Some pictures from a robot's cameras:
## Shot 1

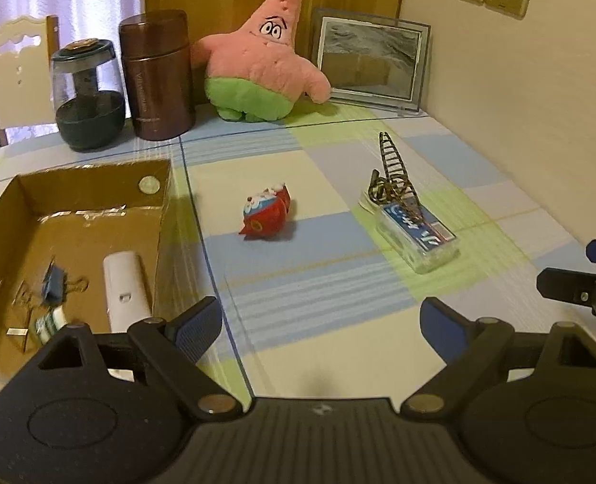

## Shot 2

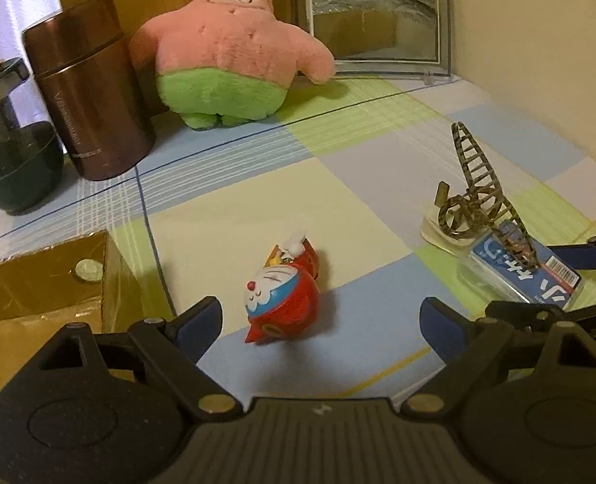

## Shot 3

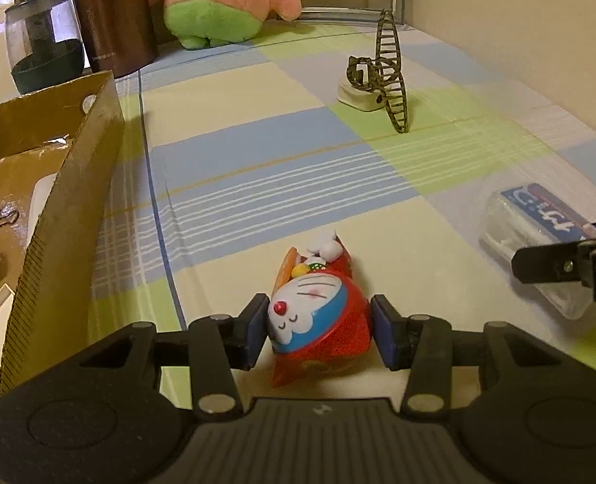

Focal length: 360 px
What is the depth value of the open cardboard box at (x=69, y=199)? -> ~18.1 centimetres
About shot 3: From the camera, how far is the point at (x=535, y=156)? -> ~26.6 centimetres
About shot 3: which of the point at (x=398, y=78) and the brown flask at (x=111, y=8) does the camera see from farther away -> the brown flask at (x=111, y=8)
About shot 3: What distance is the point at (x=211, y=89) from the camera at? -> ~36.6 centimetres
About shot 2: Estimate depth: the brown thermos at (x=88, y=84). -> ~28.6 centimetres
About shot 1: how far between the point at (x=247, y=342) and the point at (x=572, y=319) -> ~34.6 centimetres
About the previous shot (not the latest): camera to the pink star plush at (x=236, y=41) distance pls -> ~30.8 centimetres
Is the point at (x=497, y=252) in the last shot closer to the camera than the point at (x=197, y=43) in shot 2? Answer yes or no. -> yes
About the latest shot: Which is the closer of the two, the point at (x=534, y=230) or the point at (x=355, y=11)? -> the point at (x=534, y=230)
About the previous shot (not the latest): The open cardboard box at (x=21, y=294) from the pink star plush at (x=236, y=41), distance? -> ~30.2 centimetres
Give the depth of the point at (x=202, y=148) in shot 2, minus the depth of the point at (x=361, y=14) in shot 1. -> -17.4 centimetres
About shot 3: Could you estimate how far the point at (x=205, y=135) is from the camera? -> ~30.1 centimetres
